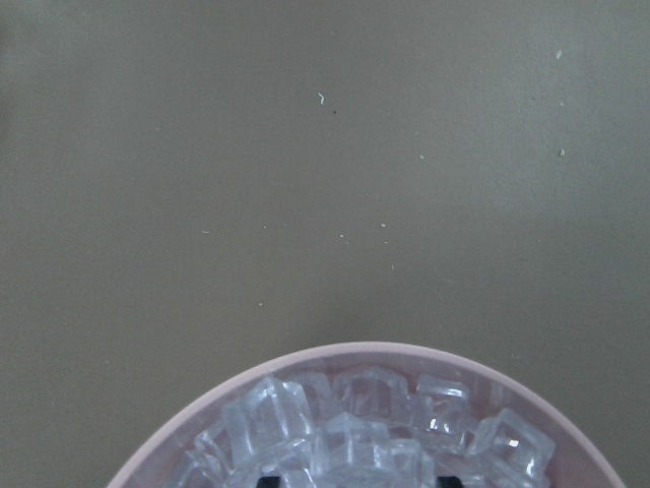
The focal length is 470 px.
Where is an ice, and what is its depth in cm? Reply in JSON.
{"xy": [271, 416], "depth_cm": 16.5}
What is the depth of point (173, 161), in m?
0.260
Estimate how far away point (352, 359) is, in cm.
16.5
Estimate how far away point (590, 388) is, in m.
0.265
